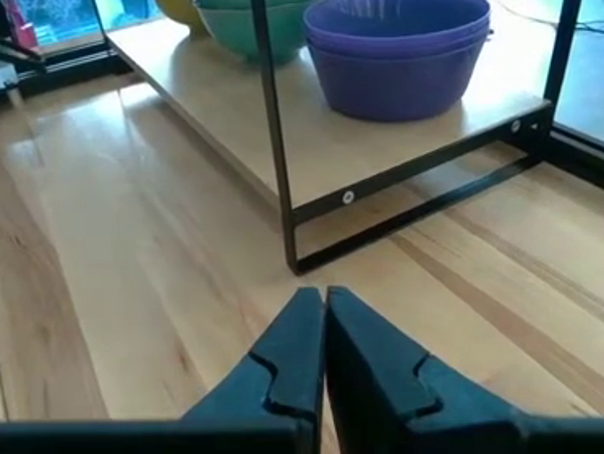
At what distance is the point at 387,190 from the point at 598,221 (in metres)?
0.123

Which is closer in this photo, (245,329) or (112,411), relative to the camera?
(112,411)

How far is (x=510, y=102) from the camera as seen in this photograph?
0.342 metres

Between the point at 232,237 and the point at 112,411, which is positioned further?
the point at 232,237

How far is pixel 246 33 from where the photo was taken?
0.386 meters

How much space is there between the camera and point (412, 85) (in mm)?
309

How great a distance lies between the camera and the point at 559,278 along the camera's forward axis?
0.922 feet

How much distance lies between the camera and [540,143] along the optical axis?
0.362 metres

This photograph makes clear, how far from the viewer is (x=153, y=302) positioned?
0.291 m

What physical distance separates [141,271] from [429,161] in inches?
7.10

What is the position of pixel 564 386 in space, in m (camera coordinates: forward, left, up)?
(0.230, -0.111, -0.068)

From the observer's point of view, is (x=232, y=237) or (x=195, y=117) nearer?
(x=232, y=237)

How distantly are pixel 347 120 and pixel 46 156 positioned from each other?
26.0 centimetres

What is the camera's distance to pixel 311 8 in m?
0.351

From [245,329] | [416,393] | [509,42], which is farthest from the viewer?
[509,42]

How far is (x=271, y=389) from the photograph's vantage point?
6.4 centimetres

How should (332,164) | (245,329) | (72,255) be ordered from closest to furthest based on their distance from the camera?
1. (245,329)
2. (332,164)
3. (72,255)

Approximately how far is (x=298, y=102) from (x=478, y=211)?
141mm

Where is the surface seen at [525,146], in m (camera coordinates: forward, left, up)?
(0.373, -0.154, 0.056)

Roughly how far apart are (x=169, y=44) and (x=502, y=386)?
0.415 meters

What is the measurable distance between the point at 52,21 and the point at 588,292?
3456 millimetres

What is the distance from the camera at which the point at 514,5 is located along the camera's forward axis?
122.00 inches

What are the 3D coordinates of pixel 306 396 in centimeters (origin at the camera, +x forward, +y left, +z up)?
(6.3, 0.0, -2.0)
